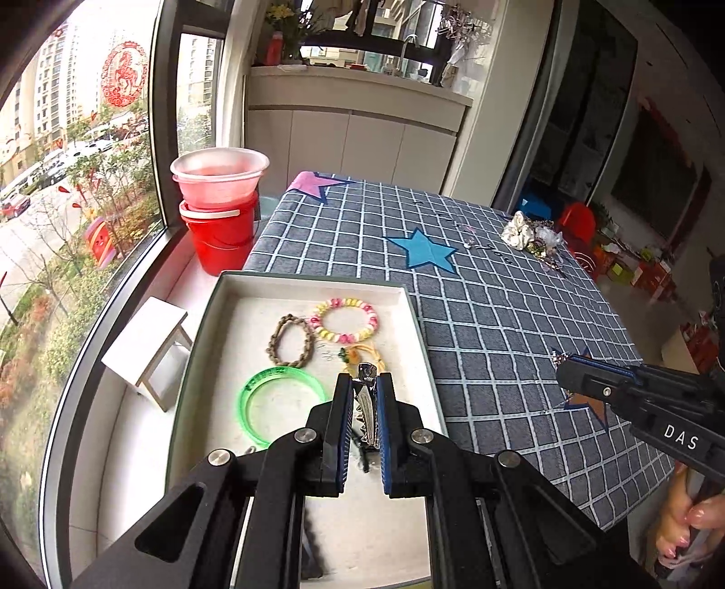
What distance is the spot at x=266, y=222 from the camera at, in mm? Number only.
1253
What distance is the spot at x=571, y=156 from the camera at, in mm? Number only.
1410
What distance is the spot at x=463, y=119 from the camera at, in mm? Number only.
1164
